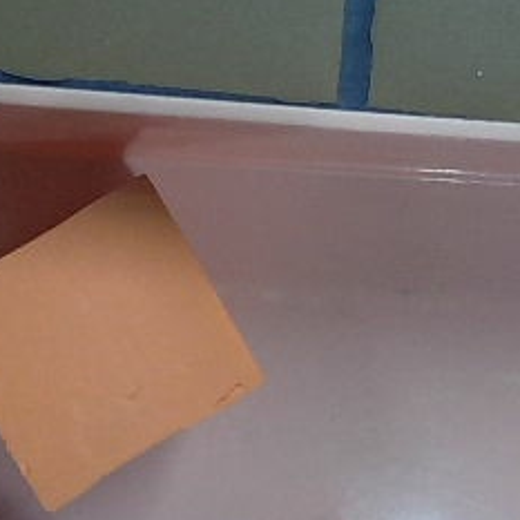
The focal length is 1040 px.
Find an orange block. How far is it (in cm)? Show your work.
Pixel: (94, 338)
Edge pixels: (35, 240), (155, 444)
Span in pixels = √((155 − 35)² + (444 − 240)²) = 237 px
Actual span ≈ 5.9 cm
Distance = focal length × actual span ÷ span in pixels = 1040 × 5.9 ÷ 237 = 25.9 cm
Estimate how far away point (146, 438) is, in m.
0.257
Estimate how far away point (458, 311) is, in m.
0.329
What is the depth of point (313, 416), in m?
0.323
